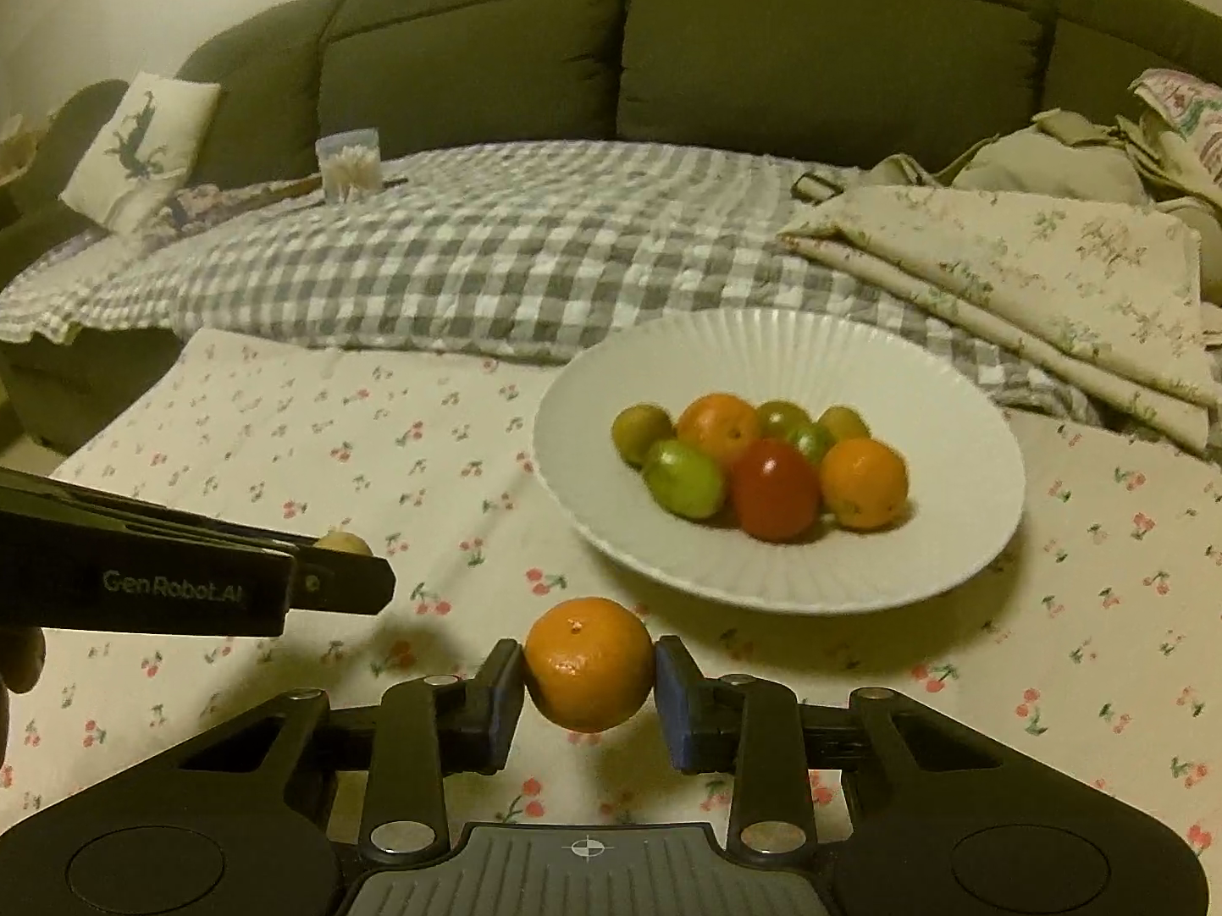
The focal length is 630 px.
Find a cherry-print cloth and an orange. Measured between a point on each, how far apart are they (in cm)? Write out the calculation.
Cherry-print cloth: pixel (1108, 647), depth ≈ 18.4 cm
Orange: pixel (586, 654), depth ≈ 12.8 cm
Difference across the image ≈ 20.7 cm
Depth difference = 18.4 − 12.8 = 5.6 cm
Distance = √(difference across the image² + depth difference²) = √(20.7² + 5.6²) = 21.4 cm
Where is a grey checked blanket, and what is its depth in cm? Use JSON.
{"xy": [525, 253], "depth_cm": 39.5}
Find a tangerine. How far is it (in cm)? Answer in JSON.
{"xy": [722, 425], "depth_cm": 25.5}
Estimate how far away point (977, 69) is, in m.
0.519
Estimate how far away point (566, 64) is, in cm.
74.6
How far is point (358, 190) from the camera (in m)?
0.590
